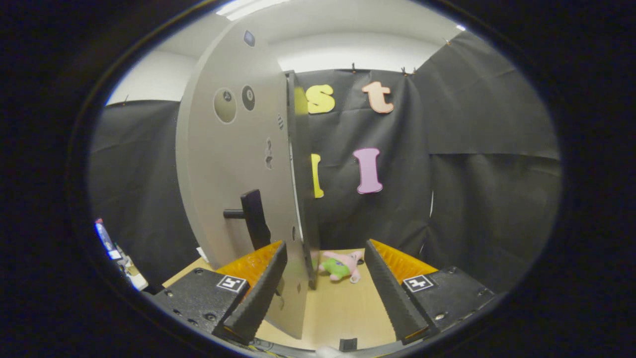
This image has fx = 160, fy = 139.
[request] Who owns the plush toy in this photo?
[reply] Can't tell from the photo
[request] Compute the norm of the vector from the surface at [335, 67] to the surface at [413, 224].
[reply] 142.0 cm
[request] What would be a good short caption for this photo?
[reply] Robot gripper beside a grey door
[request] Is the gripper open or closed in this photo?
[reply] The gripper is open.
